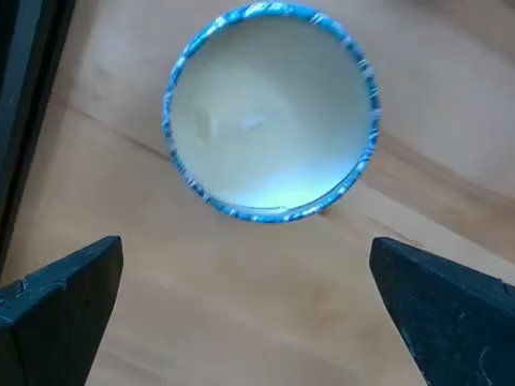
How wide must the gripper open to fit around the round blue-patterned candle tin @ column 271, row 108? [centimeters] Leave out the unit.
5.9
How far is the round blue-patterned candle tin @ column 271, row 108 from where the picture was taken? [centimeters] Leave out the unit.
9.5
